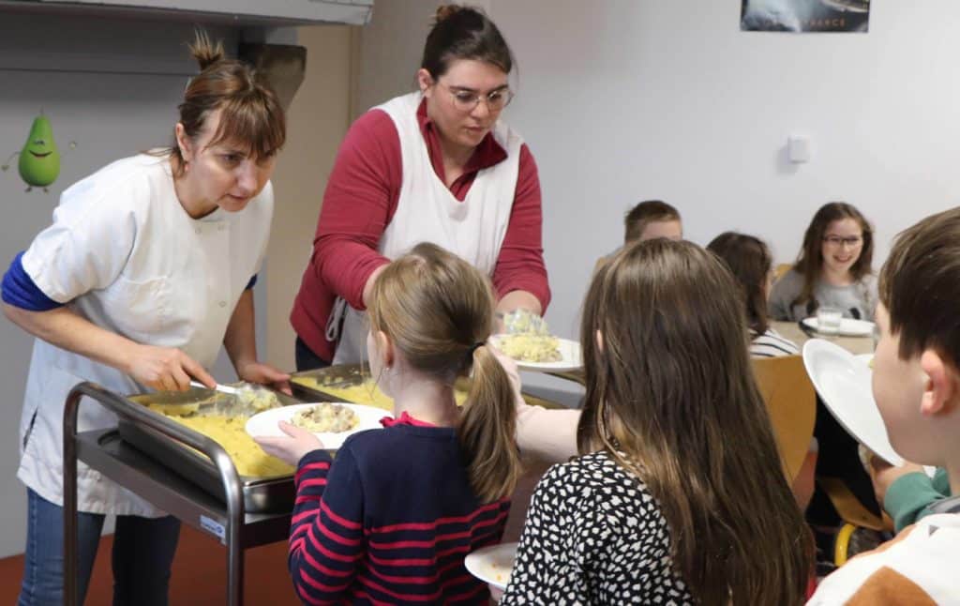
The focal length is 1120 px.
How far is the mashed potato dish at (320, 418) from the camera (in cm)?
179.4
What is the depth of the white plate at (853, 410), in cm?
190.9
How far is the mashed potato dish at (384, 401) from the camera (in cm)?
208.8
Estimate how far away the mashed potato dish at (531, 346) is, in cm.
227.0
